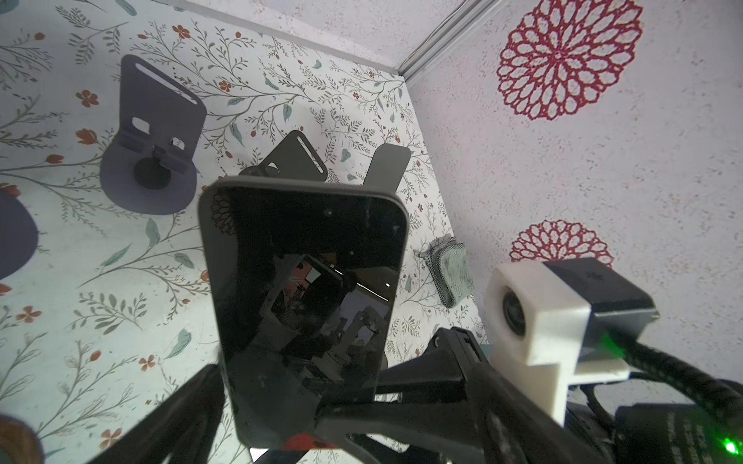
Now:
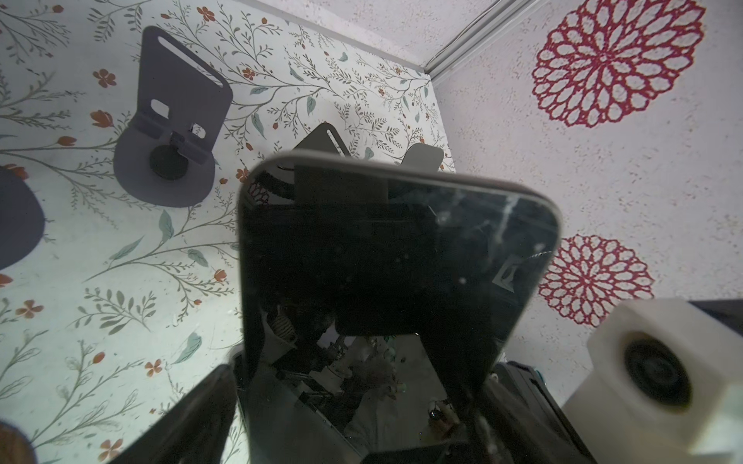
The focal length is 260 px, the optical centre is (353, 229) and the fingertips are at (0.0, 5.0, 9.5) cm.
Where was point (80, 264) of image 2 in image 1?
[73, 271]
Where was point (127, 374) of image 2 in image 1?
[122, 369]
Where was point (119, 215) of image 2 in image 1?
[107, 224]
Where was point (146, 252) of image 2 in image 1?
[135, 257]
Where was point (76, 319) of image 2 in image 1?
[72, 322]
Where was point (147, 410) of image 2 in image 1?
[143, 401]
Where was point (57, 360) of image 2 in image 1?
[57, 359]
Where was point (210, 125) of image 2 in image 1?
[188, 138]
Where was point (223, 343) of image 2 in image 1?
[212, 338]
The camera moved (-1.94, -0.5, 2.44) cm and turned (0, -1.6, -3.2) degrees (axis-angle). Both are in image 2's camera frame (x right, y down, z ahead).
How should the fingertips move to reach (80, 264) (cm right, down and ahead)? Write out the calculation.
Same point in image 1: (73, 271)
Lens distortion: small
With the camera's turn undone = (73, 271) rotated by (0, 1.6, 3.2) degrees = (86, 255)
Parallax in y = 255 − 264 = -9 px, too small to triangulate
Depth ≈ 20.3 cm
Right of the camera ≈ -21.4 cm
Down from the camera ≈ 2.6 cm
From the fingertips = (right, down, depth) − fingertips = (-21.4, 2.6, 20.3) − (0.0, 5.0, 9.5) = (-21.4, -2.4, 10.8) cm
If I closed now, would that point be between the fingertips? no
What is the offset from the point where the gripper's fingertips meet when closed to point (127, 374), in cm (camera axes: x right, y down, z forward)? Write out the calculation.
Same point in image 1: (122, 369)
Lens distortion: small
With the camera's turn undone = (122, 369) rotated by (0, 1.6, 3.2) degrees = (127, 353)
Parallax in y = 353 − 374 = -21 px
Pixels from centre = 353 − 229 = 124 px
Depth = (focal length × move down − pixels from centre × move ahead) / parallax = (260 × (-0.5) − 124 × 2.44) / (-21) = (-130 − 302.56) / (-21) = -432.56 / (-21) = 20.6 cm
Right of the camera ≈ -17.9 cm
Down from the camera ≈ 10.8 cm
From the fingertips = (right, down, depth) − fingertips = (-17.9, 10.8, 20.6) − (0.0, 5.0, 9.5) = (-17.9, 5.8, 11.1) cm
If I closed now, would that point be between the fingertips? no
